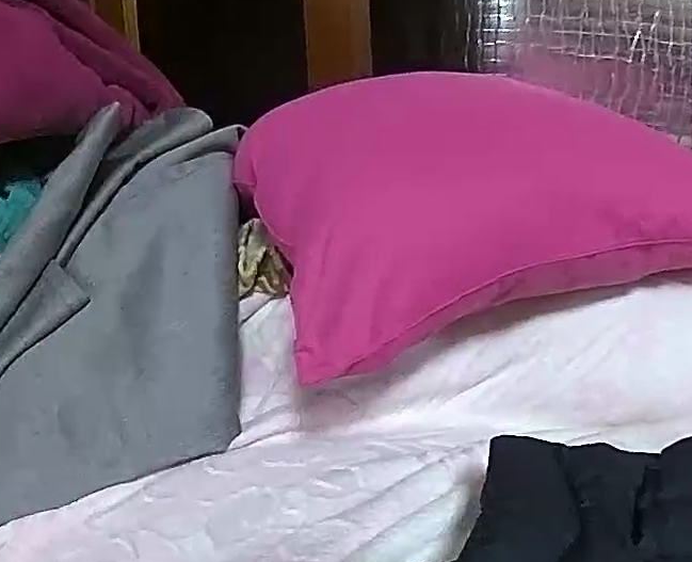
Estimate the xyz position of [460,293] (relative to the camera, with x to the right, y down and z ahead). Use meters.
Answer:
(0.067, 0.007, 0.382)

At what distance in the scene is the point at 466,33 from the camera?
2.917 feet

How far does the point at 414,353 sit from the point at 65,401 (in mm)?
260

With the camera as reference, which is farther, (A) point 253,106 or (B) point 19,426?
(A) point 253,106

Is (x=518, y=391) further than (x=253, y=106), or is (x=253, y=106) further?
(x=253, y=106)

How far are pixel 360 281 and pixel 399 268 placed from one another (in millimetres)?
23

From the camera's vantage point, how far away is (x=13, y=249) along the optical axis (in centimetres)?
48.5

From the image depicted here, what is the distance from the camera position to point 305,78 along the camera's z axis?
790 millimetres

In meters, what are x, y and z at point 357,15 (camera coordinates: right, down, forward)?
(0.001, -0.326, 0.757)

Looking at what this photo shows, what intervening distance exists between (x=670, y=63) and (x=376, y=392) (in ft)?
2.06

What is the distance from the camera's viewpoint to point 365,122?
18.60 inches

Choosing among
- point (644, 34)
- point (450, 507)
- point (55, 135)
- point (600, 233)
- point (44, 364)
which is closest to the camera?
point (450, 507)

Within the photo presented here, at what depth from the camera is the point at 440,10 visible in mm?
891

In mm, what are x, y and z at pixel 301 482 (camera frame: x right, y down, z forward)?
(-31, 127, 404)

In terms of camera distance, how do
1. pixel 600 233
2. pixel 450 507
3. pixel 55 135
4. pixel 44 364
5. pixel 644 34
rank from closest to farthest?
1. pixel 450 507
2. pixel 600 233
3. pixel 44 364
4. pixel 55 135
5. pixel 644 34

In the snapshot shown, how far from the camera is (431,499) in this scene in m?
0.36

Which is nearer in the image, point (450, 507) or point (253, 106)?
point (450, 507)

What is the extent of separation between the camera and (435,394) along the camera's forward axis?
1.541 feet

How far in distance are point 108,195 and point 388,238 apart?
29.1 cm

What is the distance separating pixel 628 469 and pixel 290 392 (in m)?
0.28

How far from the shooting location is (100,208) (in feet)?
1.80

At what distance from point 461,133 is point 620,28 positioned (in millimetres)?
505

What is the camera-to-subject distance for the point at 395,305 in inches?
14.89
